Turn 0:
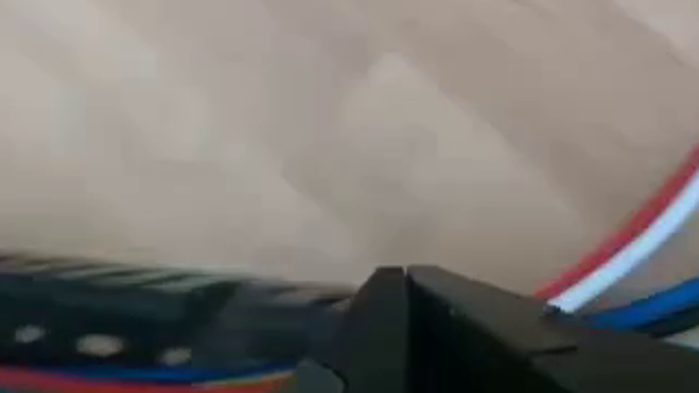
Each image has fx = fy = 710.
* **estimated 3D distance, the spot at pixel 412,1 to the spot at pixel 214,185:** 8 centimetres
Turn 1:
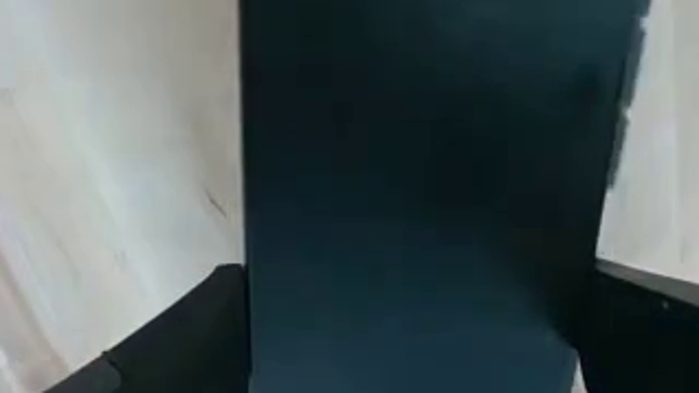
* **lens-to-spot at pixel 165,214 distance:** 17 centimetres
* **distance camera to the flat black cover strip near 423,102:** 9 centimetres
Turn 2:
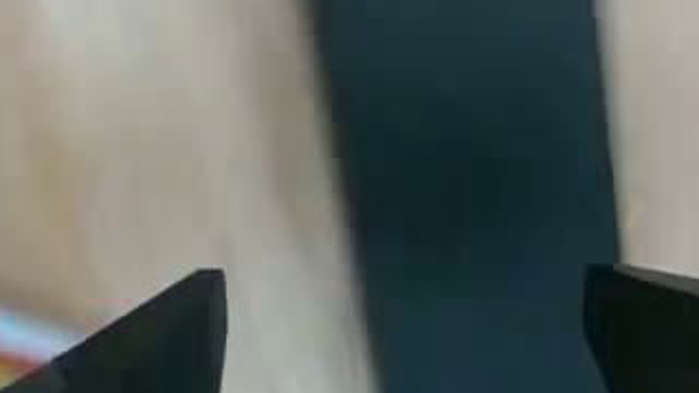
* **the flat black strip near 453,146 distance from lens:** 13 centimetres
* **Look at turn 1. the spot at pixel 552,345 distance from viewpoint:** 11 centimetres
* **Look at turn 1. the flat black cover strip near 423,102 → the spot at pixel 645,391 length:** 5 centimetres
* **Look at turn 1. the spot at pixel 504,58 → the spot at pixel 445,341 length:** 4 centimetres
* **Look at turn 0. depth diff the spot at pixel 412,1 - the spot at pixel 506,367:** 12 centimetres
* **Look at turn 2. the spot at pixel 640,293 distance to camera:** 10 centimetres
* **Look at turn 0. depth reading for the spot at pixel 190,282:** 20 centimetres
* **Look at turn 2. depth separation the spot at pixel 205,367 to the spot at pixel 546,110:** 4 centimetres
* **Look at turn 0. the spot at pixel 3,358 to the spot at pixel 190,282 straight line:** 6 centimetres
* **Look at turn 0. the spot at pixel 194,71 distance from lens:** 20 centimetres
